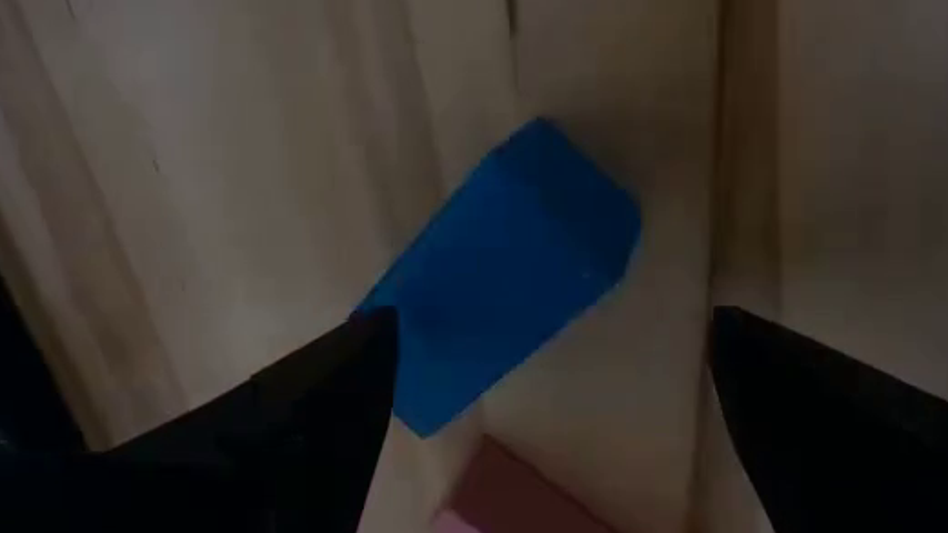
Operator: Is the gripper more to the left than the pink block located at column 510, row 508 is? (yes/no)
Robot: No
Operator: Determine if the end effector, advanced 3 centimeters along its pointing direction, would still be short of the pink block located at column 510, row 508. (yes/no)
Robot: No
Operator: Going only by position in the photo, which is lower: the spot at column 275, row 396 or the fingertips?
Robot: The spot at column 275, row 396 is lower in the photo.
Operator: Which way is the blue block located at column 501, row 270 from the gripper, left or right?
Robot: Pretty sure it's left.
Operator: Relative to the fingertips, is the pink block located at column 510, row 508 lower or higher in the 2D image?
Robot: The pink block located at column 510, row 508 is lower in the 2D image.
